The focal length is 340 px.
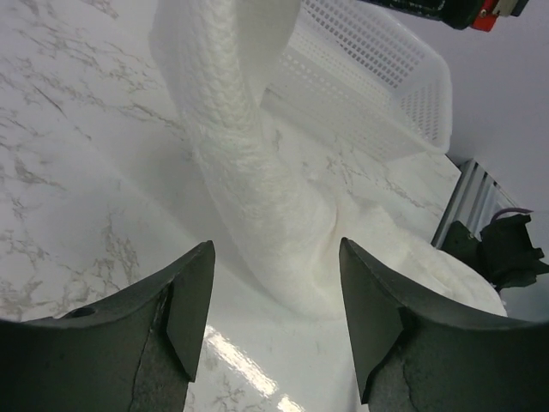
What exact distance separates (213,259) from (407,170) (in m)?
0.54

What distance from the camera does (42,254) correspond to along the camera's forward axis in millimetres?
308

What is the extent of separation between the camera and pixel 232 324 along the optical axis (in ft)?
1.18

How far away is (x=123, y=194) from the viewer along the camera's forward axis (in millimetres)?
364

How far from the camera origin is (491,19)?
0.11 meters

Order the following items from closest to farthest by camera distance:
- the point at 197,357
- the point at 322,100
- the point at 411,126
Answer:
the point at 197,357
the point at 322,100
the point at 411,126

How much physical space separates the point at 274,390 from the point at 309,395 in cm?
4.3

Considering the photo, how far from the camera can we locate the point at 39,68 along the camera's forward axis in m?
0.38

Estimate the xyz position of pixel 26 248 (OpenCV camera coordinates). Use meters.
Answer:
(-0.232, 0.038, 0.304)

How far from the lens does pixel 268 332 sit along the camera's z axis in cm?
37.5

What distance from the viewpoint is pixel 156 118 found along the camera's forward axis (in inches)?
16.49

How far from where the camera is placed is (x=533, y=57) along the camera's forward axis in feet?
1.88

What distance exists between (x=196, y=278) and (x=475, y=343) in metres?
0.09

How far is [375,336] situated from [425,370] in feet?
0.11

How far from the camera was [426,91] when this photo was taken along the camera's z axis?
0.62 m

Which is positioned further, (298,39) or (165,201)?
(298,39)

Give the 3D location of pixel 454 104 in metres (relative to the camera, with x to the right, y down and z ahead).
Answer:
(0.361, -0.213, 0.690)

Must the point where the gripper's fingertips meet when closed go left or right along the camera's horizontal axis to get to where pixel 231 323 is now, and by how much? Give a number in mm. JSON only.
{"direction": "left", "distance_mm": 50}

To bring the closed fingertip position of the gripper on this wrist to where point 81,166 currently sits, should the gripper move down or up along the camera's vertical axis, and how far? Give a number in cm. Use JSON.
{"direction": "up", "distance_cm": 6.2}

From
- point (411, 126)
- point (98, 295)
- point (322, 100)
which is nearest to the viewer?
point (98, 295)

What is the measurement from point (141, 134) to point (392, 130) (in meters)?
0.34

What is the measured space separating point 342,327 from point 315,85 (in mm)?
326

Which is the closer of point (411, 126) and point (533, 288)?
point (411, 126)

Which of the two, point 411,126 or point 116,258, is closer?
point 116,258

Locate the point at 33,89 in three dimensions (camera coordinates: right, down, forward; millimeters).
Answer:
(-270, -129, 364)

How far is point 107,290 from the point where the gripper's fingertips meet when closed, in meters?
0.24

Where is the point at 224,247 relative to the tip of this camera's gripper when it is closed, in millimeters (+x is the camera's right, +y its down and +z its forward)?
(-63, 28, 242)
